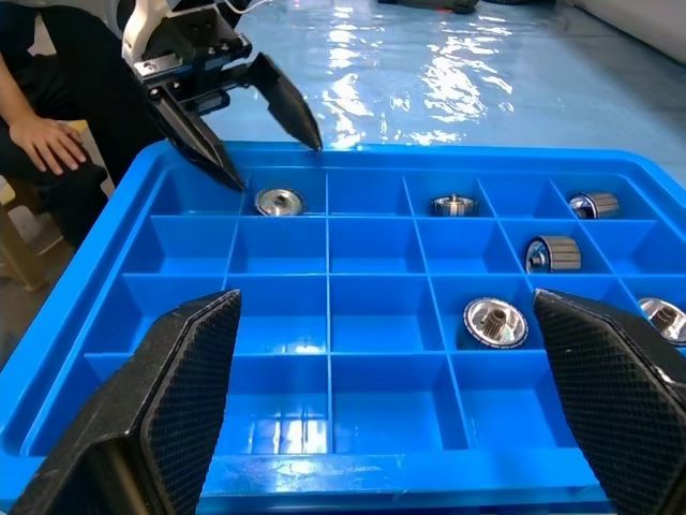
What distance is the spot at (53, 136) from the camera at? Answer in centimetres.
About 89.2cm.
Compute the depth of the spot at (459, 17) in camera coordinates. Answer in centimetres.
About 77.2cm.
Please report the distance between the lens and the spot at (444, 132). Answer in centimetres.
About 43.8cm.
Depth reading at the spot at (144, 268)? Answer in centimetres.
About 24.2cm.
Quick one: depth of the spot at (166, 262)? Answer in centimetres.
About 26.6cm.
Could you check which is nearer to the camera, the spot at (459, 77) or the spot at (417, 405)?
The spot at (417, 405).
What is the direct line distance between the spot at (459, 17) and the spot at (417, 405)? Answer in centimetres.
About 78.8cm.
